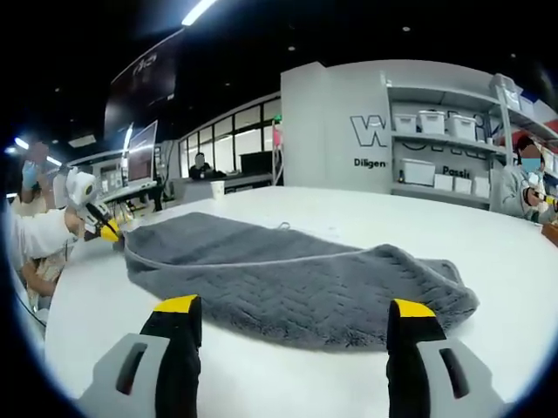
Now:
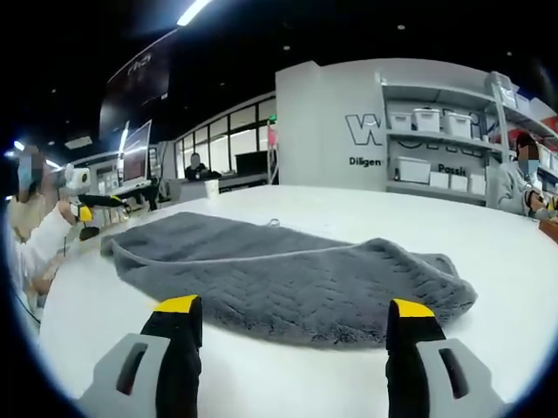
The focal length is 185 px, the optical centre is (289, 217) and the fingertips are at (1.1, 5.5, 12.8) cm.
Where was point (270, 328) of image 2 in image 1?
[285, 333]
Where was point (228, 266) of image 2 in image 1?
[240, 271]
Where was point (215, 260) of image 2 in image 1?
[227, 265]
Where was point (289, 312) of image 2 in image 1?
[303, 317]
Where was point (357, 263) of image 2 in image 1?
[366, 269]
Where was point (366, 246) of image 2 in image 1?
[374, 252]
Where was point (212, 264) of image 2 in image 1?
[224, 268]
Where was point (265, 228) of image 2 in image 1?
[276, 231]
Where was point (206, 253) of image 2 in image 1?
[217, 257]
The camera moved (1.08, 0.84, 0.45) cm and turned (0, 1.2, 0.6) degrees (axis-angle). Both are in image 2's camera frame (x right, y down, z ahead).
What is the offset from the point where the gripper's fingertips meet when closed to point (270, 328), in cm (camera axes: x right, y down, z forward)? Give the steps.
In image 1: (285, 333)
Lens distortion: too large to triangulate
Depth by eye ≈ 13.4 cm
Right of the camera ≈ -1.5 cm
Down from the camera ≈ 9.3 cm
Offset = (right, down, depth) − fingertips = (-1.5, 9.3, 13.4) − (1.1, 5.5, 12.8) = (-2.6, 3.8, 0.6) cm
Between the fingers? no
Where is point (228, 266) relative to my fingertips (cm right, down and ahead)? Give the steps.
In image 1: (240, 271)
Lens distortion: small
Corrected for the turn = (240, 271) rotated by (0, -1.2, -0.6) degrees = (236, 272)
Parallax in x = 236 − 228 = 8 px, too small to triangulate
Depth by eye ≈ 22.3 cm
Right of the camera ≈ -7.8 cm
Down from the camera ≈ 6.4 cm
Offset = (right, down, depth) − fingertips = (-7.8, 6.4, 22.3) − (1.1, 5.5, 12.8) = (-8.9, 0.9, 9.5) cm
Between the fingers? no
